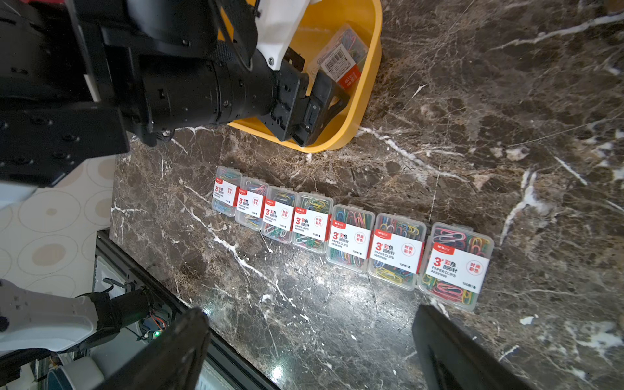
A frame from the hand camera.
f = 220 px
* **in-plane offset from the tool axis to the shallow yellow plastic tub at (326, 15) (centimeters):** 1.6 right; 15.2 up
* **approach-axis distance from the fingertips to the shallow yellow plastic tub at (326, 15) (centimeters):** 27.2
